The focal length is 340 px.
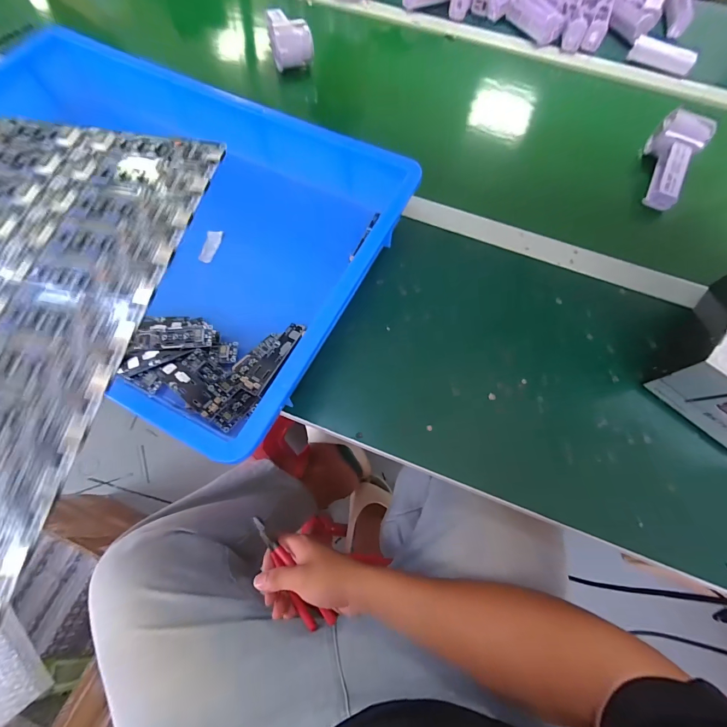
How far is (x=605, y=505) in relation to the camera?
0.330 metres

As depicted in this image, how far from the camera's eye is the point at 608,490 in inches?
13.21

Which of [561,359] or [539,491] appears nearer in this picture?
[539,491]

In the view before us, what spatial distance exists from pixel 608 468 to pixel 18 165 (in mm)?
521

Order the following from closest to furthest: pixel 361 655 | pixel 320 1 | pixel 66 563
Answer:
pixel 361 655 → pixel 320 1 → pixel 66 563

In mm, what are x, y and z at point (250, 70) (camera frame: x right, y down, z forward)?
(-343, -889, 1046)

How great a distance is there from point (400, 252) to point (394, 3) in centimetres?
59.2

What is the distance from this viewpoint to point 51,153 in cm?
21.0

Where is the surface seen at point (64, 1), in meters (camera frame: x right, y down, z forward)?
(-0.898, -1.089, 1.035)

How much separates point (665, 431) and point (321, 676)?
466 millimetres

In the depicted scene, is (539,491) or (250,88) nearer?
(539,491)

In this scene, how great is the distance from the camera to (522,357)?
0.385 m

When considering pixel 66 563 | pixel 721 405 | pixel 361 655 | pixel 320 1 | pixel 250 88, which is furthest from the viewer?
pixel 250 88

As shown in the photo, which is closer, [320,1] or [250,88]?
[320,1]

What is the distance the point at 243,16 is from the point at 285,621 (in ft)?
4.597

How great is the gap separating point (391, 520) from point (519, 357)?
1.367 feet

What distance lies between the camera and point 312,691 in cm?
38.6

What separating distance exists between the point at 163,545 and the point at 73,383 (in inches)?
17.31

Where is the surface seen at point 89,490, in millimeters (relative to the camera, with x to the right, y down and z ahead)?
(-799, 371, 1006)

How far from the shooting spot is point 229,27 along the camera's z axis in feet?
3.170

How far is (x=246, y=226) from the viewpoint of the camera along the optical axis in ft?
1.436

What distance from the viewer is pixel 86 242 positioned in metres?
0.184

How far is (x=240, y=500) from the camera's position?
661mm
